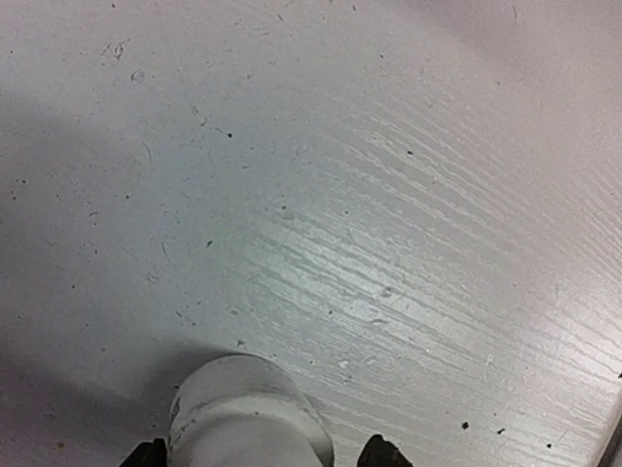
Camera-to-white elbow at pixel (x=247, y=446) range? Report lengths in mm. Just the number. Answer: 69
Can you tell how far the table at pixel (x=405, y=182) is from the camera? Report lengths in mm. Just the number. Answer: 120
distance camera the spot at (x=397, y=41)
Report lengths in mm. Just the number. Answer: 121
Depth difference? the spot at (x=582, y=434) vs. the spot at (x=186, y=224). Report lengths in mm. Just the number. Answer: 45
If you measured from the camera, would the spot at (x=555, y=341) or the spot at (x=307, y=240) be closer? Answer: spot at (x=307, y=240)
